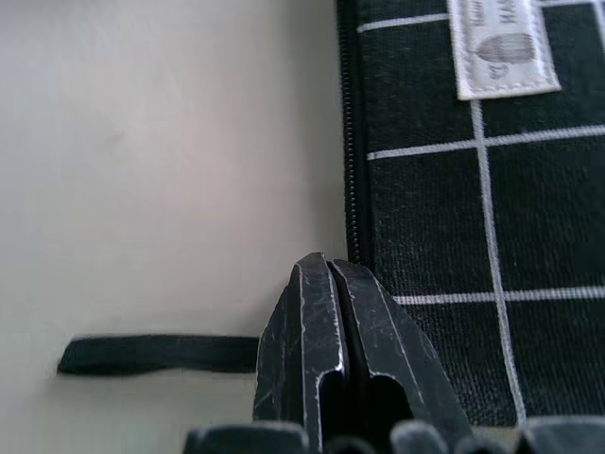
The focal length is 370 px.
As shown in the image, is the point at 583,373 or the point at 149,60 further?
the point at 149,60

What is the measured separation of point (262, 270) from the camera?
107 millimetres

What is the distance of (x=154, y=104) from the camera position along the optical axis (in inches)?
4.84

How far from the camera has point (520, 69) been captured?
100 mm

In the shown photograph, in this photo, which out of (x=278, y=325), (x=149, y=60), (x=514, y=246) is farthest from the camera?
(x=149, y=60)

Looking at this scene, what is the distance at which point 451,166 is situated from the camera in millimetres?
95

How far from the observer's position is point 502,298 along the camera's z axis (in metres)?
0.09

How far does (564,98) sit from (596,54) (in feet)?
0.05

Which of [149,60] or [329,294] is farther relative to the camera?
[149,60]

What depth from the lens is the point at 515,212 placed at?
9.2 centimetres

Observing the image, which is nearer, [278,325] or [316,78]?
[278,325]

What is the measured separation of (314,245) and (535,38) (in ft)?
0.28

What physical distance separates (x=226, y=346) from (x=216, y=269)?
0.02 meters

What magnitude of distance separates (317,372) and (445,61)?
91 millimetres

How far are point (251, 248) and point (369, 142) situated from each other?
1.76 inches

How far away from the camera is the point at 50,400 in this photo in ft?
0.34

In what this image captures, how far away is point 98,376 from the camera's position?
0.327 feet

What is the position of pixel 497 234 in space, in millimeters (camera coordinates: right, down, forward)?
(50, 2, 92)

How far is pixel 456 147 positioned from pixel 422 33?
1.40 inches

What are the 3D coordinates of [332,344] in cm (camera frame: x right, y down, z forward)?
(0.6, 2.0, 6.2)

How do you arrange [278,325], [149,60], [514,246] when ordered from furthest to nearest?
1. [149,60]
2. [514,246]
3. [278,325]

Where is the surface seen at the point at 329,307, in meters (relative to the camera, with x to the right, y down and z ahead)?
(0.006, 0.015, 0.069)

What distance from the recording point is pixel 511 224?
0.09 metres
